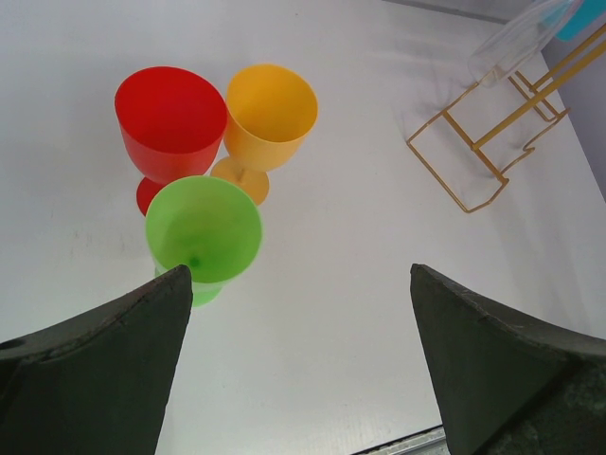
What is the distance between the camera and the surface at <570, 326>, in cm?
57.9 centimetres.
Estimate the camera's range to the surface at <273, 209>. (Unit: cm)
47.0 centimetres.
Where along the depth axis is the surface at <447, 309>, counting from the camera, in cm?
11.2 centimetres.
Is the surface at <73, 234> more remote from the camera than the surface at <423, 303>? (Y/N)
Y.
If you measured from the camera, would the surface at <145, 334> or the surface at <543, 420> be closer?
The surface at <543, 420>.
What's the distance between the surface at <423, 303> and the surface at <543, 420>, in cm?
6.5 centimetres.
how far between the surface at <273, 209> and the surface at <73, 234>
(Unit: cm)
22.3 centimetres.
